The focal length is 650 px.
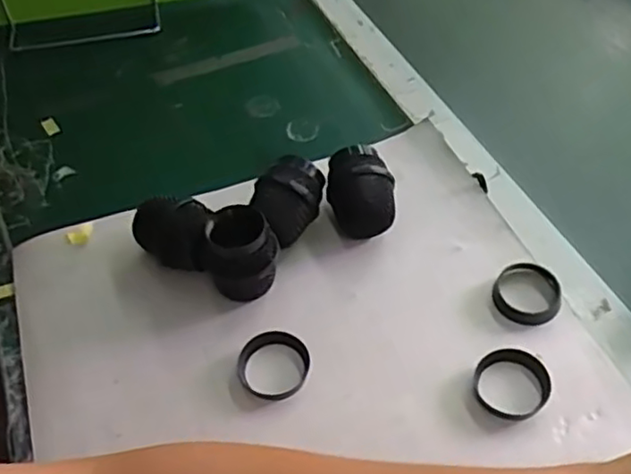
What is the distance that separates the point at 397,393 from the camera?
15.33 inches

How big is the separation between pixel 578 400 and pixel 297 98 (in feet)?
1.139

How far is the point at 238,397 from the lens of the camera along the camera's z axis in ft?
1.307

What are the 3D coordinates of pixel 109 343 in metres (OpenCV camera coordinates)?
(-0.137, 0.071, 0.433)

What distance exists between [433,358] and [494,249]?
0.330ft

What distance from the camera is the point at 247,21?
671 millimetres

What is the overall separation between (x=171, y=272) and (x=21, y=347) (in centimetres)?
10.9

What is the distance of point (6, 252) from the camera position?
48.6cm

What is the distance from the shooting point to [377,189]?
1.496ft

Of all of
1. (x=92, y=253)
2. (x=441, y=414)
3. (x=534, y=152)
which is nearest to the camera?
(x=441, y=414)

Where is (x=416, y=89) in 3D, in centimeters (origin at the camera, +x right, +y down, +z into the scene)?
(9.2, -13.3, 58.7)

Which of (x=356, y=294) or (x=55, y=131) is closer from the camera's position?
(x=356, y=294)

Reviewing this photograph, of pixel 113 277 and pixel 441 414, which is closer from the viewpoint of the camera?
pixel 441 414

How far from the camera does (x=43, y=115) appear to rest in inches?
23.72

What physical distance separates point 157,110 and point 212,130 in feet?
0.209

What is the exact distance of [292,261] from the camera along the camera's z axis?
0.472 meters

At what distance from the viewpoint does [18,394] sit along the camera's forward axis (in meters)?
0.407

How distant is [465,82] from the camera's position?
1425 millimetres

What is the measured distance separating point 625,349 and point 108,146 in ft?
1.428

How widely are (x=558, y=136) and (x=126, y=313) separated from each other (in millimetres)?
1063

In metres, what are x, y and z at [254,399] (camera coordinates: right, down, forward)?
(-0.037, 0.098, 0.394)

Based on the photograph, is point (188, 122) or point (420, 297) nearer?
point (420, 297)

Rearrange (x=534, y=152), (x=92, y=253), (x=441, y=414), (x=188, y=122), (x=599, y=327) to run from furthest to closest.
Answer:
(x=534, y=152) → (x=188, y=122) → (x=92, y=253) → (x=599, y=327) → (x=441, y=414)
